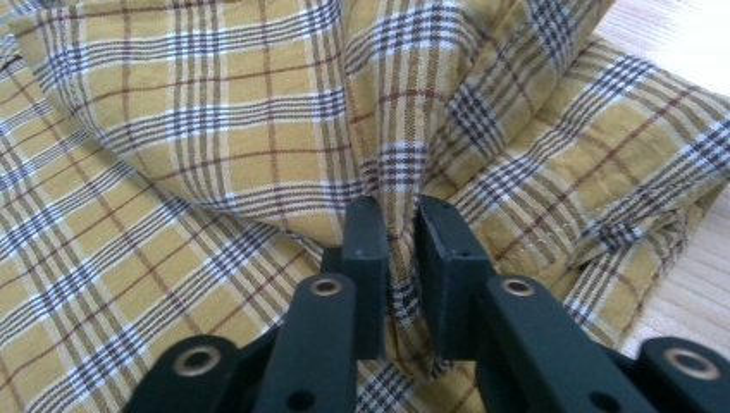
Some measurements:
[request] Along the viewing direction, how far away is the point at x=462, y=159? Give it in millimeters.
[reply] approx. 113 mm
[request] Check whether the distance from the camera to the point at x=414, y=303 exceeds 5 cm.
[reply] yes
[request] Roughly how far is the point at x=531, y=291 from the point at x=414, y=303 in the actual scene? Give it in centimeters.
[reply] approx. 2.7 cm
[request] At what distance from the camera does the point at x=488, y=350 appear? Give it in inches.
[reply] approx. 2.7 in
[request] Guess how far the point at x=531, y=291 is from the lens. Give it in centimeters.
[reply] approx. 6.9 cm
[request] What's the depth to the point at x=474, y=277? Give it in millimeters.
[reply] approx. 74 mm
